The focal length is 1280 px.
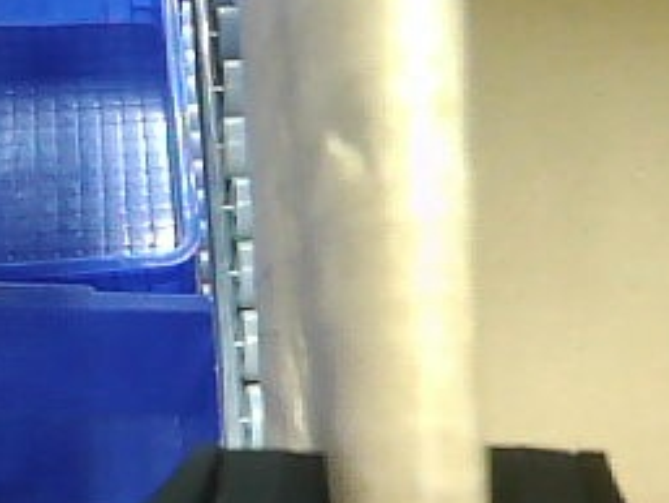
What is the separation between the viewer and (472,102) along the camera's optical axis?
0.336 m

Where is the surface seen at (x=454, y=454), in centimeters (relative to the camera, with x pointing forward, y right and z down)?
(9.6, 0.9, 1.5)

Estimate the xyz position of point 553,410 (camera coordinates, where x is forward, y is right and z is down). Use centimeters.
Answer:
(32.8, 5.6, 4.1)

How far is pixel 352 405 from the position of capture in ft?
0.324

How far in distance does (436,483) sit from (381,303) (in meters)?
0.014

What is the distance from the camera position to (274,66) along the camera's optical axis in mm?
124

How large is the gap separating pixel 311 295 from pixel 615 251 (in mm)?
242

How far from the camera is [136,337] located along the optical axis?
1000mm

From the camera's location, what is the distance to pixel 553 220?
33.4cm

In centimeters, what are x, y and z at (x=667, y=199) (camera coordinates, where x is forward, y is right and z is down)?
(33.9, 8.8, -1.4)

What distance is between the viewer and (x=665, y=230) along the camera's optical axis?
0.338 m

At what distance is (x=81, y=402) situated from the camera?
1020 millimetres

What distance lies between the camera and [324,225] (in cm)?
10.1

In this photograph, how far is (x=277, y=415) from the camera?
16.4 cm
